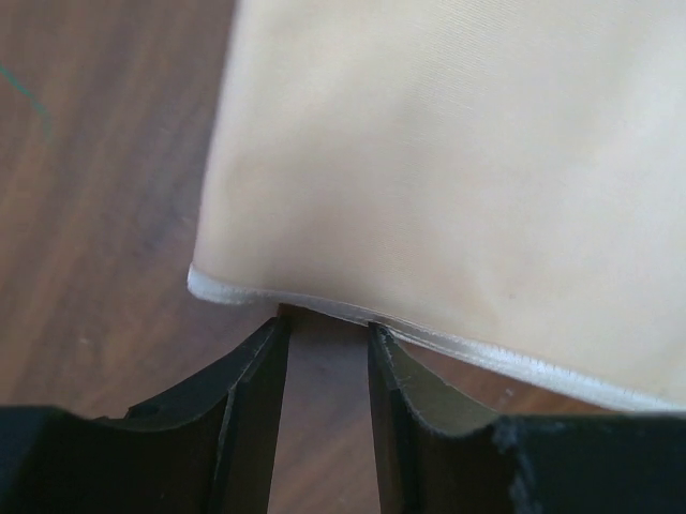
depth at the spot at pixel (x=80, y=112) (mm): 129
the spot at pixel (x=330, y=481) observed depth (mm): 176
the spot at pixel (x=644, y=67) depth (from camera) (mm): 121
camera depth of the spot at pixel (x=402, y=147) (mm): 130
the spot at pixel (x=522, y=23) depth estimate (mm): 117
depth at the spot at pixel (x=347, y=95) (mm): 125
Euclidean the spot at pixel (x=347, y=95)–the spot at pixel (x=521, y=29) (mm): 53
distance from camera to the spot at pixel (x=521, y=29) (mm): 118
